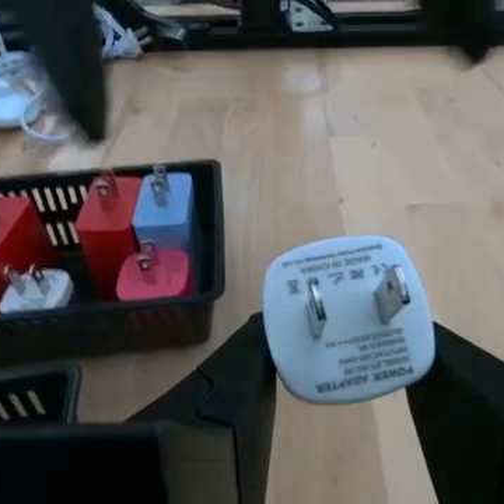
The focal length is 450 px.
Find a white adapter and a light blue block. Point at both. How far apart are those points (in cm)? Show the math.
White adapter: pixel (346, 307), depth ≈ 8.3 cm
Light blue block: pixel (163, 223), depth ≈ 22.5 cm
Difference across the image ≈ 7.9 cm
Depth difference = 22.5 − 8.3 = 14.2 cm
Distance = √(difference across the image² + depth difference²) = √(7.9² + 14.2²) = 16.2 cm
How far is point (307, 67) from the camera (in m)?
0.506
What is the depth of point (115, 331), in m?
0.213
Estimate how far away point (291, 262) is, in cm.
8.7
